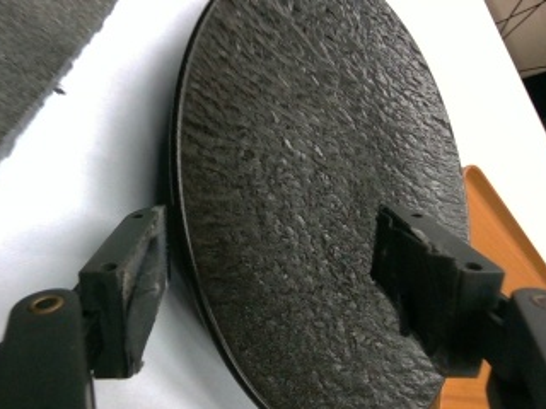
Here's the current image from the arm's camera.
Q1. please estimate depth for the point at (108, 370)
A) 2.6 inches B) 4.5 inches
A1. A)

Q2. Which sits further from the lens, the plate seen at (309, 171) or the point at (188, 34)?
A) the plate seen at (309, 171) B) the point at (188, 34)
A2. A)

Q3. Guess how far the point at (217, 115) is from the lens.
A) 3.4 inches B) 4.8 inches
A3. B)

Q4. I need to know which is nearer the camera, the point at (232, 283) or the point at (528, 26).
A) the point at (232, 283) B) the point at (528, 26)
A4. A)

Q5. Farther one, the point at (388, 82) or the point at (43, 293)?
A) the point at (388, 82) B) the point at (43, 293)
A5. A)

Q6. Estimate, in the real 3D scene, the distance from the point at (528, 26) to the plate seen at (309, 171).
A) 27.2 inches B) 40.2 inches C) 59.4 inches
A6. C)

